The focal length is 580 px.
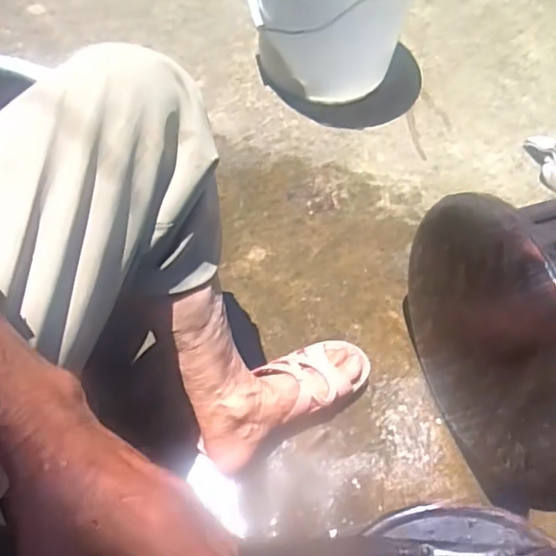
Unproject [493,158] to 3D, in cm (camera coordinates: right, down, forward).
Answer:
(35.1, -19.5, 92.8)

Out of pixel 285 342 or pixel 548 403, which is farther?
pixel 285 342

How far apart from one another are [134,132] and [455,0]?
37.04 inches

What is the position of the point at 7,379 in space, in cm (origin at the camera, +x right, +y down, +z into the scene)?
(-12.6, 4.7, 27.1)

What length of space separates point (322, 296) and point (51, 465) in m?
0.570

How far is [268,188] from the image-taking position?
0.884 meters

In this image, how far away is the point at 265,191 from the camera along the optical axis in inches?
34.65

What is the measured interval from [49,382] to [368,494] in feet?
1.647

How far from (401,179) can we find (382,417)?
1.237 ft

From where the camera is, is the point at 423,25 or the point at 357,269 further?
the point at 423,25

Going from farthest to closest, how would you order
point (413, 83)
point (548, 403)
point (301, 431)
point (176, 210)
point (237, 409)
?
point (413, 83), point (301, 431), point (237, 409), point (548, 403), point (176, 210)

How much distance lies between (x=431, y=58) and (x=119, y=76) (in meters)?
0.794

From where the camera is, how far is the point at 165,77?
436mm

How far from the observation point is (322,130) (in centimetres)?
94.4

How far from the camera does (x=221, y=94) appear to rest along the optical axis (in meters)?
0.966

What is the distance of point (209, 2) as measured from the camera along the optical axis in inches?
42.98

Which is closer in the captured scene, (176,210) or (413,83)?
(176,210)

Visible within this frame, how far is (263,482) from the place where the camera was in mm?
697

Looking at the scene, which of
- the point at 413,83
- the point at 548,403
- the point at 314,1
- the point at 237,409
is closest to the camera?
the point at 548,403

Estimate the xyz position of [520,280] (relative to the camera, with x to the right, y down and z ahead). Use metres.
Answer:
(0.213, 0.002, 0.503)

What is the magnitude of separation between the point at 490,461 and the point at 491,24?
2.773ft

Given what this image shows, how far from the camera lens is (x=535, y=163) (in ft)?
3.067

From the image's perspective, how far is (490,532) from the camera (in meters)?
0.580
